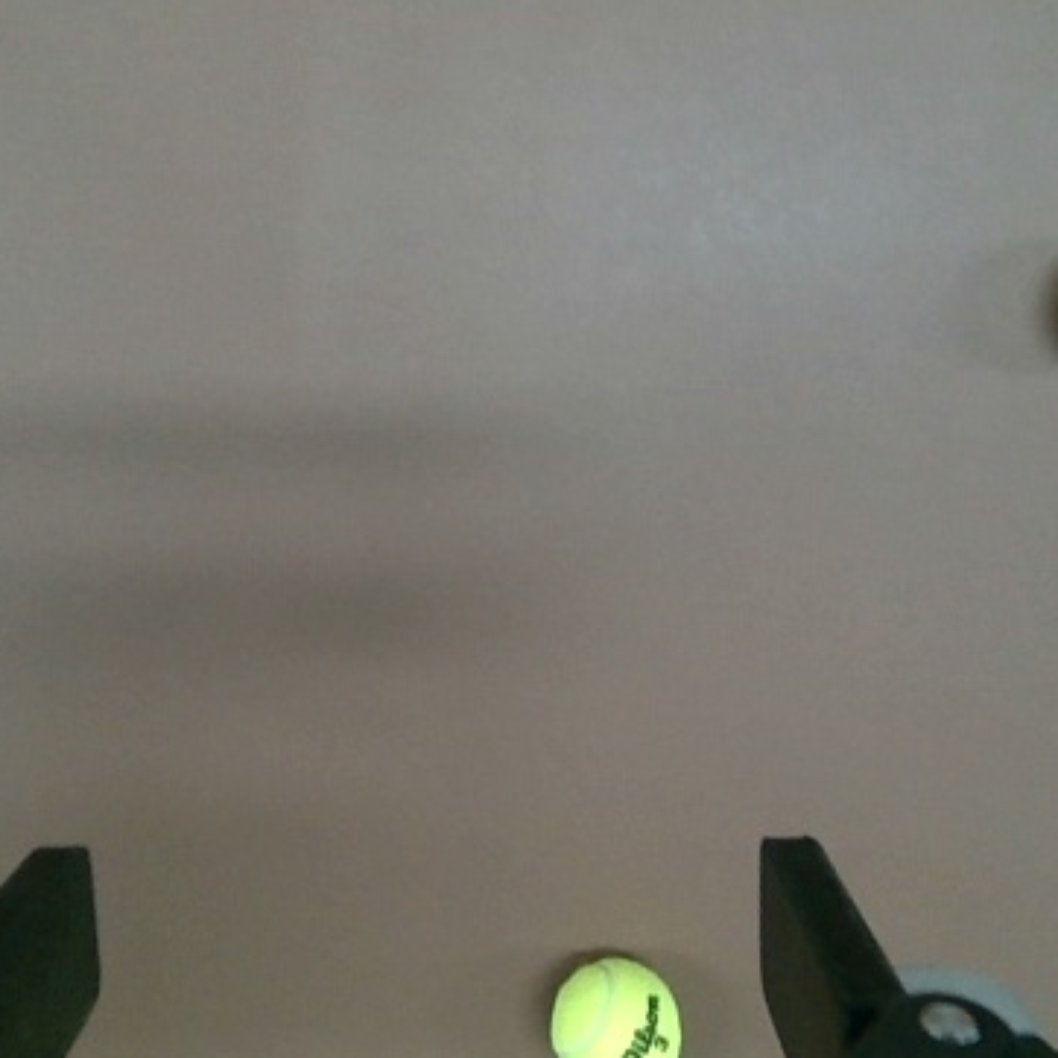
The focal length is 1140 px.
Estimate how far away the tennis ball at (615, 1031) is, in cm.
58.7
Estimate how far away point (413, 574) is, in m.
0.595
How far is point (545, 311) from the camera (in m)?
0.573
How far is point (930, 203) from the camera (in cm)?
56.1
